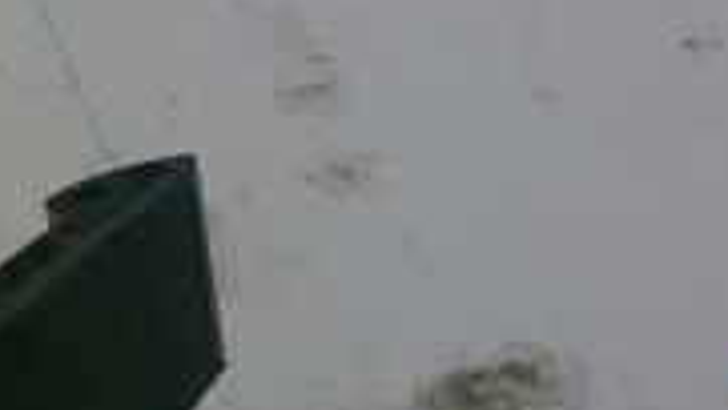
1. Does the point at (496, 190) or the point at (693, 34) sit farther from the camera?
point at (693, 34)
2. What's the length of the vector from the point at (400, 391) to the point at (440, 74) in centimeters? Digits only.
11.3
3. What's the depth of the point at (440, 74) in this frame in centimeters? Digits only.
24.8
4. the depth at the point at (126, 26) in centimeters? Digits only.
27.0
